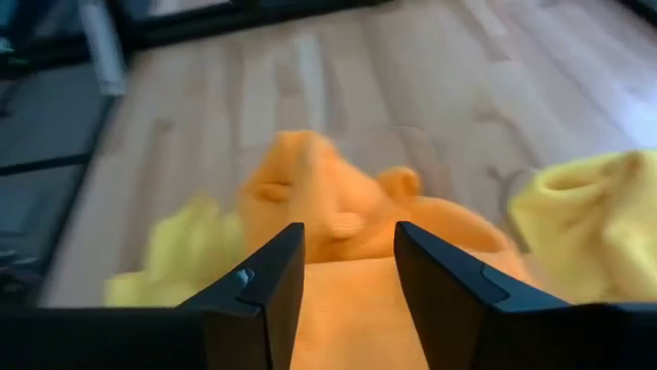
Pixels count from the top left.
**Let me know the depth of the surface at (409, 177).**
The range from the camera to the surface at (409, 177) is 9.6 inches.

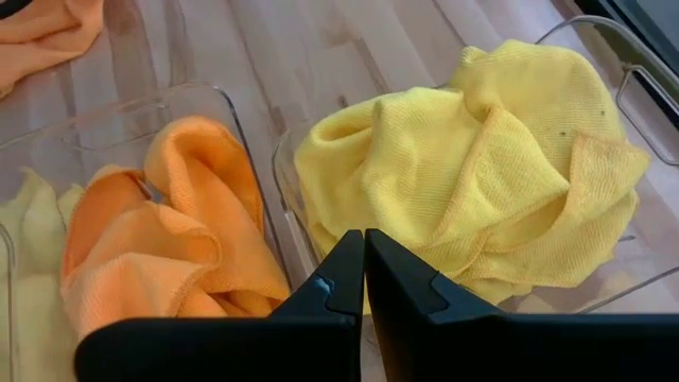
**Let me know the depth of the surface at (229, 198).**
The range from the camera to the surface at (229, 198) is 10.5 inches.

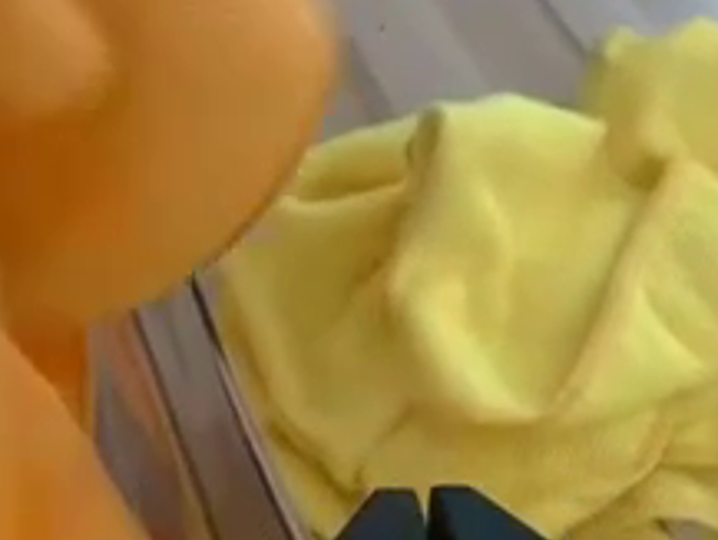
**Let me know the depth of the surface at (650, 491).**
The range from the camera to the surface at (650, 491) is 10.5 inches.

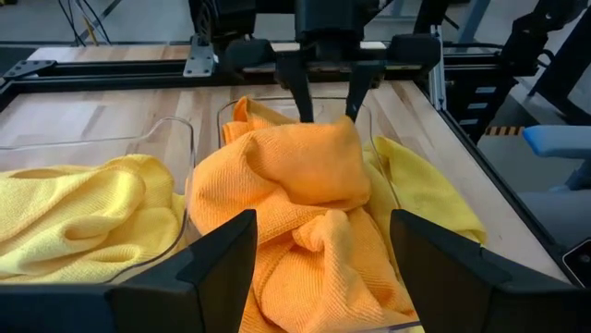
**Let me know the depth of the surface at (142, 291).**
The range from the camera to the surface at (142, 291) is 1.6 inches.

